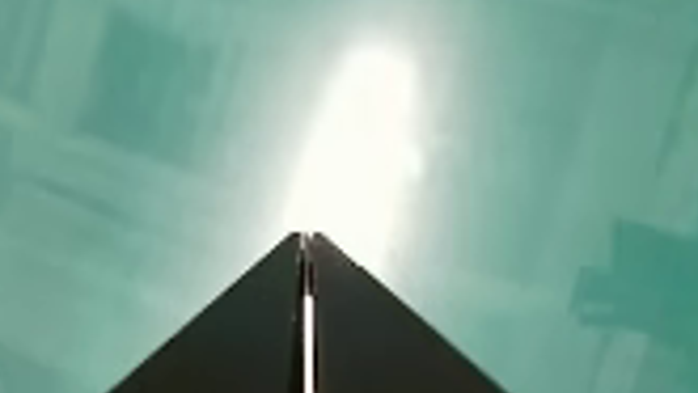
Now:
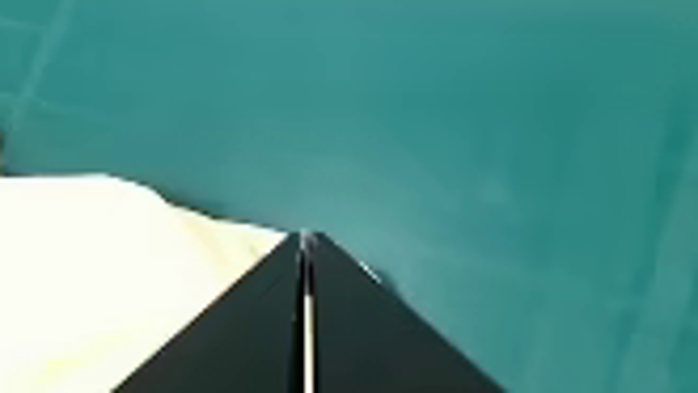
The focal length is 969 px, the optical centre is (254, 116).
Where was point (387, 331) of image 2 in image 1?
on the gripper
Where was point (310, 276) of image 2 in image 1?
on the gripper
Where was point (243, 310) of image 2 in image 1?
on the gripper
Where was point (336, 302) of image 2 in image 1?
on the gripper
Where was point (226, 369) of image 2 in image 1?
on the gripper
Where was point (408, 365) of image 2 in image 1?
on the gripper
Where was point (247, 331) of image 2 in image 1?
on the gripper
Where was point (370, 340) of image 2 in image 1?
on the gripper
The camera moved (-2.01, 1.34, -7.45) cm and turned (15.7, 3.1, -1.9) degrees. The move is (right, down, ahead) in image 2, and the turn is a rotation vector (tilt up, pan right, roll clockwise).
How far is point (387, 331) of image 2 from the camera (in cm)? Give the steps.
Same point in image 1: it moves with the camera, so can't triangulate
Estimated depth: about 12.5 cm
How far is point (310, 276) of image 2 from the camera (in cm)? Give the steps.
Same point in image 1: it moves with the camera, so can't triangulate
Estimated depth: about 14.9 cm
